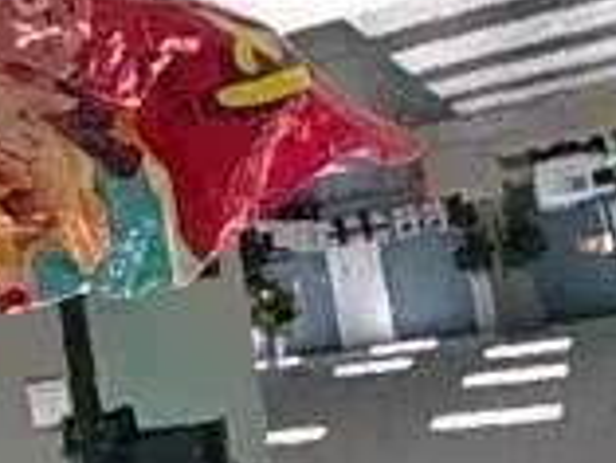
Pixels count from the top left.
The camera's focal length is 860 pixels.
> Work out how far the surface at column 413, row 327 is from the surface at column 594, row 88. (Unit: feet) Roughly is fine.
Roughly 29 ft.
> Please verify whether the lens is less than 100 ft from the surface at column 319, row 335.
Yes.
> How far from the camera would you say the surface at column 56, row 370 is (feet)? Roughly is fine.
Roughly 8 ft.
> Which of the surface at column 413, row 327 and the surface at column 33, row 429 is the camera farther from?
The surface at column 413, row 327.
